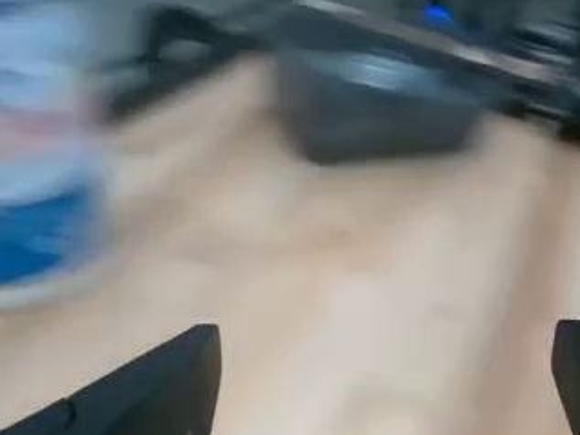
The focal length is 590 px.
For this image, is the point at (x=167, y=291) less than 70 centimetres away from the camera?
yes
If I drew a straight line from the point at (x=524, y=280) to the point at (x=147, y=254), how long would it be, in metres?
0.250 metres
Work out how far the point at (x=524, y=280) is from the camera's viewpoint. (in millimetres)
393 millimetres
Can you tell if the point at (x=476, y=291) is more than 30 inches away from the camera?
no
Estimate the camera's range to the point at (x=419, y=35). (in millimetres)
559 millimetres
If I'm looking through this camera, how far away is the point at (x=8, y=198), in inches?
11.3 inches
